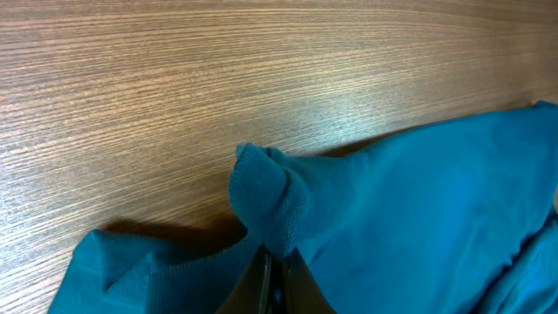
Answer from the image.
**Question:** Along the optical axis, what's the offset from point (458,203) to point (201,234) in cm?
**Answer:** About -14.2 centimeters

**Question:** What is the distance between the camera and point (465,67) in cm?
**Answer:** About 35.7 centimeters

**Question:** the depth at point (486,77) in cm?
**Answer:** About 37.8 centimeters

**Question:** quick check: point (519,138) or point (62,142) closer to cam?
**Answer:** Point (62,142)

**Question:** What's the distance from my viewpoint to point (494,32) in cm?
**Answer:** About 38.7 centimeters

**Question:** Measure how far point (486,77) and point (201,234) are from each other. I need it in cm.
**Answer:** About 41.1 centimeters

